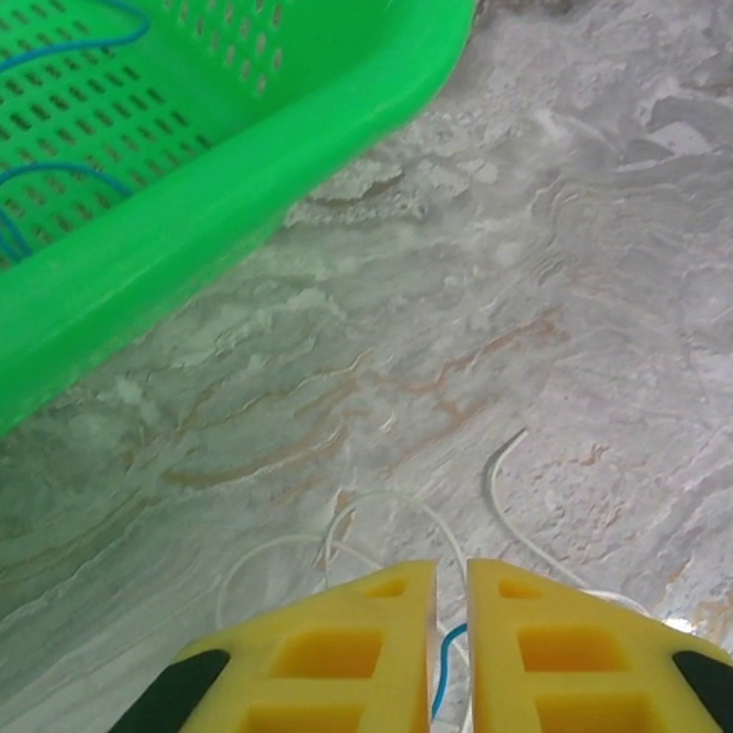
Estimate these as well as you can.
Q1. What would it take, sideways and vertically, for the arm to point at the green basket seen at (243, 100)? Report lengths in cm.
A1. Left by 7.0 cm; up by 6.7 cm.

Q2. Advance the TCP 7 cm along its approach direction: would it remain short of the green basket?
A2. Yes.

